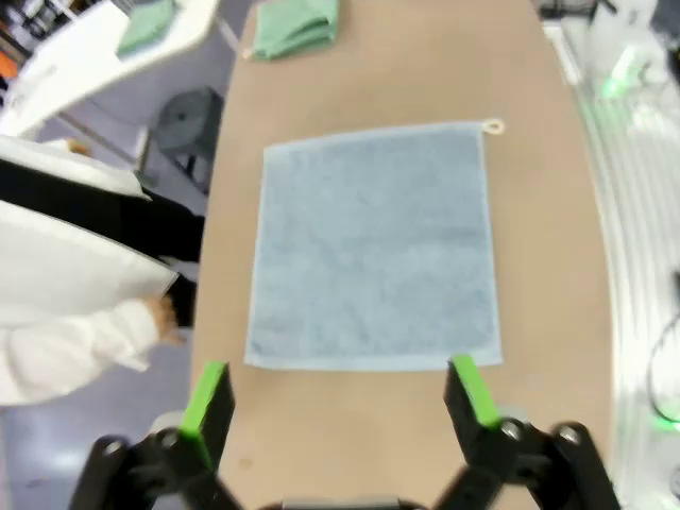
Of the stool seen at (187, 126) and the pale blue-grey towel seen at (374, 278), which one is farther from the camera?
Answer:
The stool
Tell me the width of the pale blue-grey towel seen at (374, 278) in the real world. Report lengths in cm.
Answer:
33.3 cm
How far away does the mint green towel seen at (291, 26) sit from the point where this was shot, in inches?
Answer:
25.5 in
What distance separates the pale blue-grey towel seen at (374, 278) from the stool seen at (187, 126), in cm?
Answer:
116.2 cm
